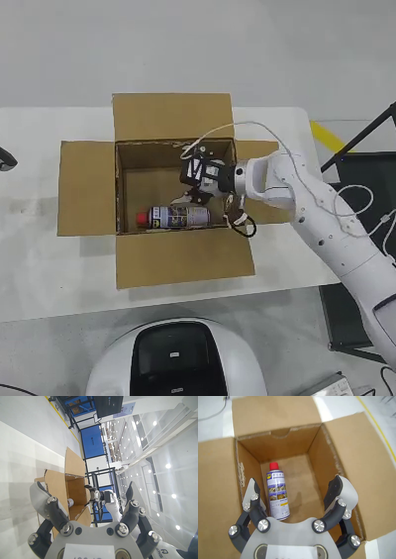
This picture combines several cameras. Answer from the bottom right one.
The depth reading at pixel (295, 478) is 31.3 centimeters.
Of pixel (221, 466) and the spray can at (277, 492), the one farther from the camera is the spray can at (277, 492).
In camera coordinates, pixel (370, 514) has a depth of 14.4 centimeters.
